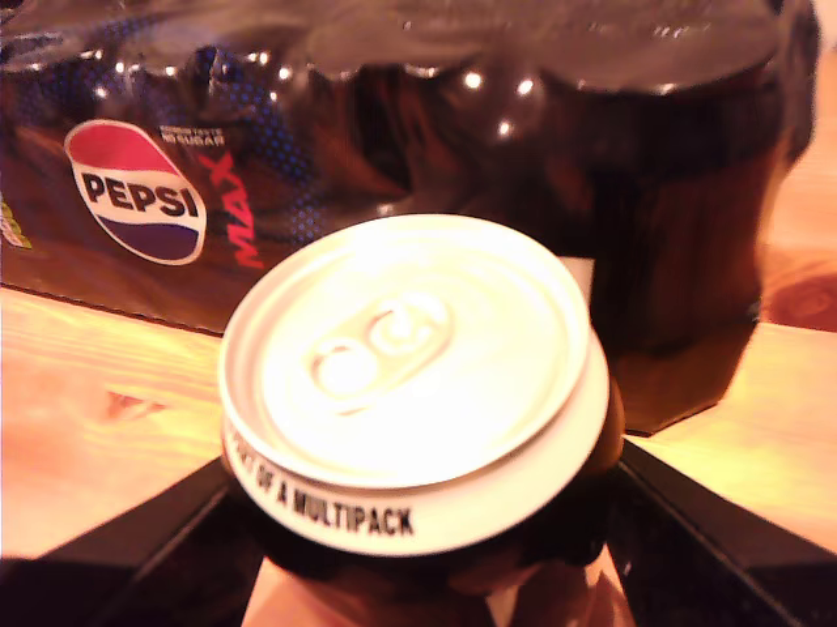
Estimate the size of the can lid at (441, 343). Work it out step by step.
Actual span ≈ 5.4 cm
Edge pixels: (224, 393), (586, 310)
Span in pixels = √((586 - 224)² + (393 - 310)²) = 371 px
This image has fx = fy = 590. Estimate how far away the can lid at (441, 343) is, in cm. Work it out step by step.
Distance from the camera = focal length · actual span / span in pixels = 590 · 5.4 / 371 = 8.6 cm
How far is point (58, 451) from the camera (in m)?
0.231
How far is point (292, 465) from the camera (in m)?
0.073
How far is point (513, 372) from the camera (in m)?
0.080
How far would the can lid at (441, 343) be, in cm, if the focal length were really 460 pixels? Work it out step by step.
Distance from the camera = focal length · actual span / span in pixels = 460 · 5.4 / 371 = 6.7 cm
